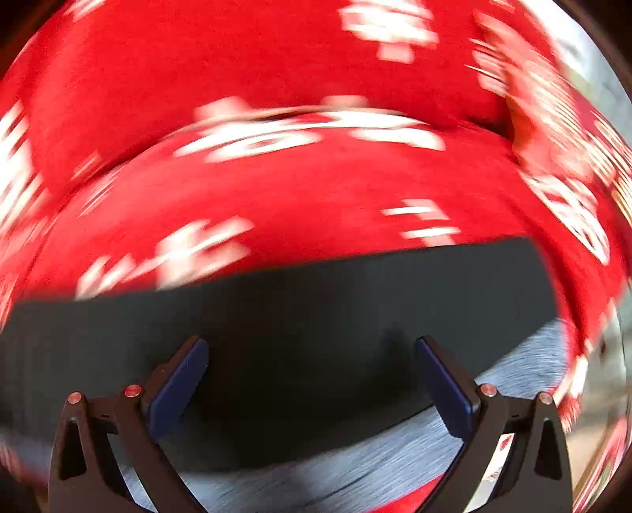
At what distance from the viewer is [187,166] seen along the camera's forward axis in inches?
10.02

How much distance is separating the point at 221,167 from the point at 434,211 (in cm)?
23.0

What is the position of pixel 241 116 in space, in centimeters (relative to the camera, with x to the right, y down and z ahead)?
(-10.7, -23.5, 31.0)

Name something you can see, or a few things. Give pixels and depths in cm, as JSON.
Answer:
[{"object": "pants", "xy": [296, 316], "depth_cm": 12.4}]

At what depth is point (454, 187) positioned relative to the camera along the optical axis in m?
0.233

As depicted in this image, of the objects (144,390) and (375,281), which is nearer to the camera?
(144,390)

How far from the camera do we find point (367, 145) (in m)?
0.280

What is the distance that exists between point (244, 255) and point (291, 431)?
0.121 m

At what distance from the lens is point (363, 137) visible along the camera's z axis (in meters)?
0.294

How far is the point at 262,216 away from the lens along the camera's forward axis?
19.5 centimetres

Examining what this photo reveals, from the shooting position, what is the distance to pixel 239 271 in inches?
6.46

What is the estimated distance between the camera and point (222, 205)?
20.5cm

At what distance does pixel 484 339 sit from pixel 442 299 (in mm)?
39

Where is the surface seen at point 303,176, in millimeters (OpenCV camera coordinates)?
(-6, -92, 229)

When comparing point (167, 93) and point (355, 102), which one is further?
point (355, 102)

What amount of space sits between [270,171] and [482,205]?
0.241m

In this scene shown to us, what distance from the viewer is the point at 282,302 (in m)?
0.127

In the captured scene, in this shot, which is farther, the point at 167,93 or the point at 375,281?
the point at 167,93
